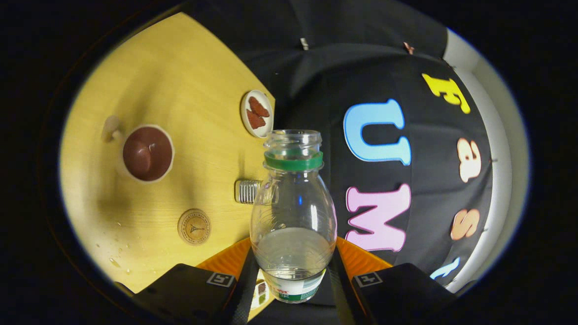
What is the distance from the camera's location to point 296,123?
2.393 feet

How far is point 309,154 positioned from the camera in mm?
92

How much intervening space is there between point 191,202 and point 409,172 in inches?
29.48

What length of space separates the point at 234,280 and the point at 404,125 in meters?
0.781

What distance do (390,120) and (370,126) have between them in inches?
4.19

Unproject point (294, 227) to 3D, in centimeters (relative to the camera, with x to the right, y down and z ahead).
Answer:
(0.3, 4.6, 9.3)

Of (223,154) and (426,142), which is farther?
(426,142)

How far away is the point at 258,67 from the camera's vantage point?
0.858 metres

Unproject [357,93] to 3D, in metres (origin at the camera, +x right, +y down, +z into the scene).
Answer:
(0.322, -0.381, 0.655)

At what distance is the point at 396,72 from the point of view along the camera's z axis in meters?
0.602

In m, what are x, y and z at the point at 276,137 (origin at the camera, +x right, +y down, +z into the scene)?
(-0.007, -0.017, 0.092)

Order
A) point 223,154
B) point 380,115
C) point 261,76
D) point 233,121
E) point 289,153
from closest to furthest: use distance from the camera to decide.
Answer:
point 289,153 → point 223,154 → point 233,121 → point 380,115 → point 261,76

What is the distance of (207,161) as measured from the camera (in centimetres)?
38.1

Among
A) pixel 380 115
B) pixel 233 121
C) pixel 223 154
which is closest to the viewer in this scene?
pixel 223 154

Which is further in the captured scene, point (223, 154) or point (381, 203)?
point (381, 203)

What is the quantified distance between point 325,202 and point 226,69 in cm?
60.8

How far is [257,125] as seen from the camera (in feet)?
1.945

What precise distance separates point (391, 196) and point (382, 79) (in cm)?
66.9

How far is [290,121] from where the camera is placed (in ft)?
2.438

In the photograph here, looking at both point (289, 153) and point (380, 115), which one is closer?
point (289, 153)

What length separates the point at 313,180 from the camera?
0.099 m

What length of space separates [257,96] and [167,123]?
421 millimetres

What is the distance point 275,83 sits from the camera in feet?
2.788
